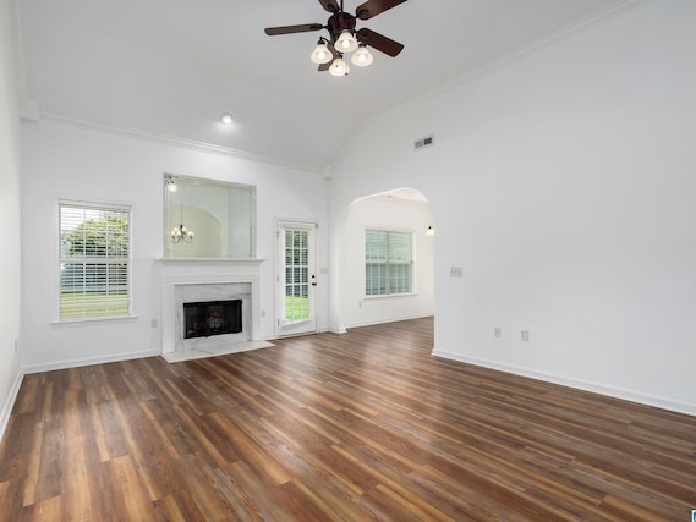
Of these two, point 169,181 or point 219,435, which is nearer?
point 219,435

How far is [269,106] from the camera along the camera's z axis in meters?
5.58

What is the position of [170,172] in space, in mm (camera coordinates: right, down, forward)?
(-2699, -1337, 5494)

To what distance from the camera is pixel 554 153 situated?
4208mm

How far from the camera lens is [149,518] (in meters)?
1.87

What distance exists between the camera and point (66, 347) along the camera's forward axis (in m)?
4.56

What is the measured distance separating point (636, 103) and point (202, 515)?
15.9ft

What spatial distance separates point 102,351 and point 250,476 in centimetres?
372

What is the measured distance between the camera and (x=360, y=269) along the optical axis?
8075 millimetres

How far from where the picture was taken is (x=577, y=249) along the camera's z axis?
158 inches

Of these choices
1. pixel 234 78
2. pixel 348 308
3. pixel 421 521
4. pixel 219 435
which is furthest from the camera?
pixel 348 308

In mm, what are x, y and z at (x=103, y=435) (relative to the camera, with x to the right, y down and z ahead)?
(-1901, 1357, 2784)

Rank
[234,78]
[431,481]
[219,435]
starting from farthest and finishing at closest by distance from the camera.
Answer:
[234,78] → [219,435] → [431,481]

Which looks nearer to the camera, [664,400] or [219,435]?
[219,435]

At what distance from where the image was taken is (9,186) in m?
3.22

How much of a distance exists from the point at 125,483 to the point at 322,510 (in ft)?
4.01

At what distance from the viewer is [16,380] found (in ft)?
12.4

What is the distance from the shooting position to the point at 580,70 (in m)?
4.00

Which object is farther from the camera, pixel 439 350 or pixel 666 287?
pixel 439 350

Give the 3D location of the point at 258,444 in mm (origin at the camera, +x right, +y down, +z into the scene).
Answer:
(-655, 1338, 2670)

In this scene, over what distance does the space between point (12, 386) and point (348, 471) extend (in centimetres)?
348

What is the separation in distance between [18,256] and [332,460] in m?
4.09

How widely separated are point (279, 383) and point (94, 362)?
2.68 m
